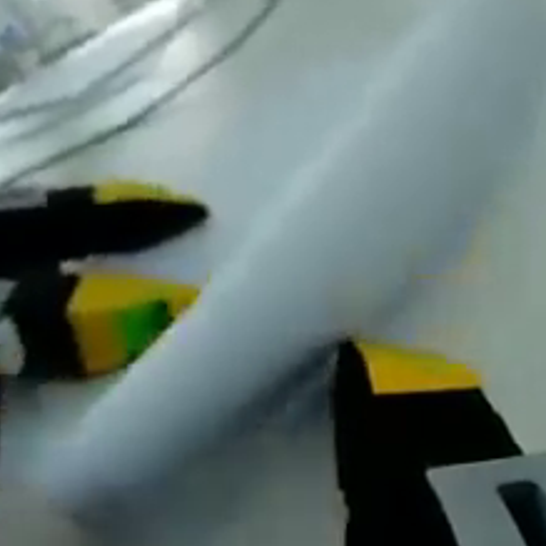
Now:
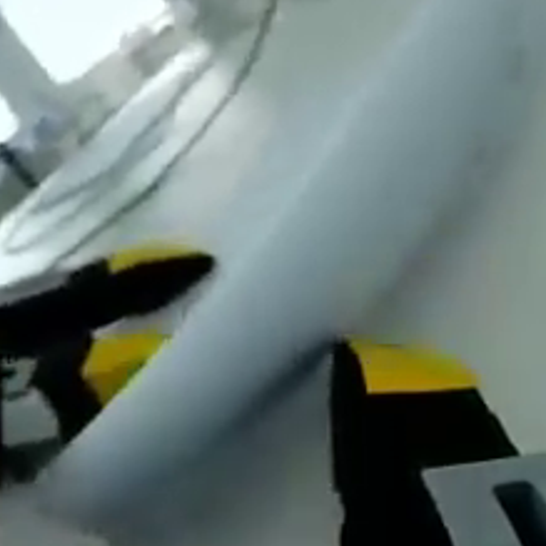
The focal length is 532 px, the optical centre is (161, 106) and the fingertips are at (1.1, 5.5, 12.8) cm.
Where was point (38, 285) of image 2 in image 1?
[11, 199]
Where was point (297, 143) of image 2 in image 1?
[298, 116]
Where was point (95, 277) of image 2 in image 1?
[76, 203]
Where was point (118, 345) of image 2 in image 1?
[100, 288]
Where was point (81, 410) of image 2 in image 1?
[56, 352]
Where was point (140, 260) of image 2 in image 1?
[129, 197]
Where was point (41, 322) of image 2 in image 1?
[12, 242]
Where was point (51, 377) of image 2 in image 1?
[25, 309]
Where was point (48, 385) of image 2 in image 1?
[21, 316]
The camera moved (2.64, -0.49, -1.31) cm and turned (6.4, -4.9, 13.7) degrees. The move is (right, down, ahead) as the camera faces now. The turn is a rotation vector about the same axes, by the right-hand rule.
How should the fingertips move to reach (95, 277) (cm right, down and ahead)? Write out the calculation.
Same point in image 1: (76, 203)
Lens distortion: small
Without the rotation = (76, 203) rotated by (-6.4, 4.9, -13.7) degrees = (153, 277)
Shift in x = 153 - 95 = 58 px
Pixels from centre = 153 - 161 = -8 px
Depth = (focal length × move right - pixels from centre × move ahead) / shift = (532 × 2.64 - (-8) × (-1.31)) / 58 = (1404.48 - 10.48) / 58 = 1394 / 58 = 24.0 cm
Right of the camera ≈ -3.1 cm
Down from the camera ≈ 8.1 cm
From the fingertips = (right, down, depth) - fingertips = (-3.1, 8.1, 24.0) - (1.1, 5.5, 12.8) = (-4.2, 2.6, 11.2) cm
If I closed now, would that point be between the fingertips? no
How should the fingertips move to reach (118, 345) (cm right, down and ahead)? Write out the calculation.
Same point in image 1: (100, 288)
Lens distortion: significant, but it mostly cancels in the depth
Without the rotation = (100, 288) rotated by (-6.4, 4.9, -13.7) degrees = (198, 361)
Shift in x = 198 - 118 = 80 px
Pixels from centre = 198 - 161 = 37 px
Depth = (focal length × move right - pixels from centre × move ahead) / shift = (532 × 2.64 - 37 × (-1.31)) / 80 = (1404.48 - (-48.47)) / 80 = 1452.95 / 80 = 18.2 cm
Right of the camera ≈ -1.6 cm
Down from the camera ≈ 8.8 cm
From the fingertips = (right, down, depth) - fingertips = (-1.6, 8.8, 18.2) - (1.1, 5.5, 12.8) = (-2.7, 3.3, 5.4) cm
If I closed now, would that point be between the fingertips? no
